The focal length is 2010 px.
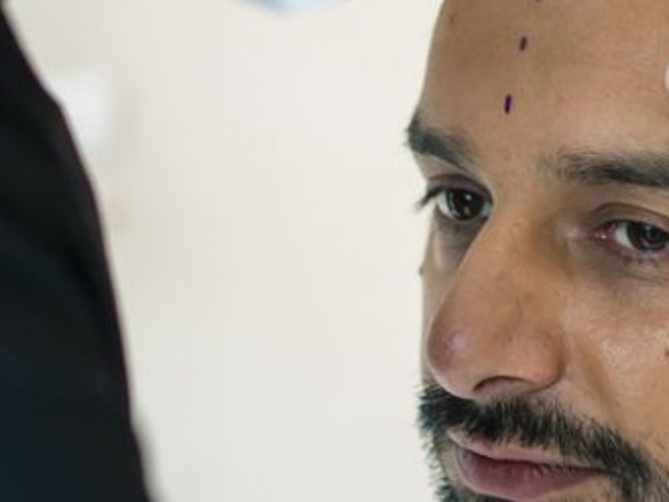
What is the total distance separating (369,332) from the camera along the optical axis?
94cm

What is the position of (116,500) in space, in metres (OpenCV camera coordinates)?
(-0.06, 0.07, 0.56)

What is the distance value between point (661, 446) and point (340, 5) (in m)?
0.24

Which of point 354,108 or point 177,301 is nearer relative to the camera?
point 354,108

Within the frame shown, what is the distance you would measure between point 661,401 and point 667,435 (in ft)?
0.05

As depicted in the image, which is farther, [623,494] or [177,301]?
[177,301]

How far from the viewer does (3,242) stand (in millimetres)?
559

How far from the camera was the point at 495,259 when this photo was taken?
0.84 metres

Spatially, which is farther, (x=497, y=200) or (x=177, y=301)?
(x=177, y=301)

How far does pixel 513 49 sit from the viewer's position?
86 centimetres

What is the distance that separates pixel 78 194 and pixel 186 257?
0.48 meters

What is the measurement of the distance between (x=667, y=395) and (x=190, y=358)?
32cm

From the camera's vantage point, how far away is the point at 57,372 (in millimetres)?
560

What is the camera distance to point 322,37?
2.97 feet

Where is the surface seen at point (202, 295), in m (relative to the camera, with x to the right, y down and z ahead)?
(-0.07, 0.02, 1.12)

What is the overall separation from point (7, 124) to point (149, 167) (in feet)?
1.82

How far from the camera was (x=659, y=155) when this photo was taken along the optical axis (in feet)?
2.76

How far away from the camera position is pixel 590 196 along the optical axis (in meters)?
0.85

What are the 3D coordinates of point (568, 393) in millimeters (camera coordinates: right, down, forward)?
(99, 61, 851)

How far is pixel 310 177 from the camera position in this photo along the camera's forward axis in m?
1.04

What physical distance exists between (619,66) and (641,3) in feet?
0.10
